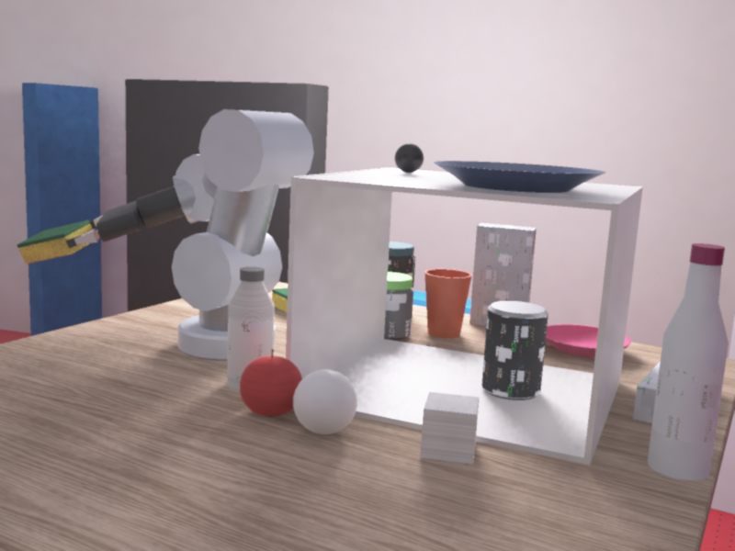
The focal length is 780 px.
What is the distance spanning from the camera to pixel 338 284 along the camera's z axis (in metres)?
1.02

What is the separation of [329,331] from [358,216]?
163 mm

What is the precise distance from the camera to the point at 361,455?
790 millimetres

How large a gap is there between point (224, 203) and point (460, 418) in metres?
0.46

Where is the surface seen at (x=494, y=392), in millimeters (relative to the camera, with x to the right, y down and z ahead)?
(157, 144, 960)

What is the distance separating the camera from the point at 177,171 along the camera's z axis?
1.25 meters

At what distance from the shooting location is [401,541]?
2.076 ft

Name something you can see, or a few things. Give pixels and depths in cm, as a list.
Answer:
- sponge [52,242]: 122.1 cm
- bottle [249,324]: 94.0 cm
- ball [325,401]: 80.6 cm
- plate [518,177]: 80.7 cm

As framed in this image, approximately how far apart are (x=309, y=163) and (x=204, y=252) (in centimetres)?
18.9

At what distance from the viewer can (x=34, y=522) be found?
0.63m

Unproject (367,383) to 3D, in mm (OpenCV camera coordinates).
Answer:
(-1, 137, 991)

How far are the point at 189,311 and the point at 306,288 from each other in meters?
0.46

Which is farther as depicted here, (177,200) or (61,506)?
(177,200)

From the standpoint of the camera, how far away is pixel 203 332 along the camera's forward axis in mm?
1079

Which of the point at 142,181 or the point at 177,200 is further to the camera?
the point at 142,181

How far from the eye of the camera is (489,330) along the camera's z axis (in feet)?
3.16

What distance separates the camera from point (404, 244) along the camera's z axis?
4.481ft

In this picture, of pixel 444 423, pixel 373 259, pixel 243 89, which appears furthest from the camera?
pixel 243 89
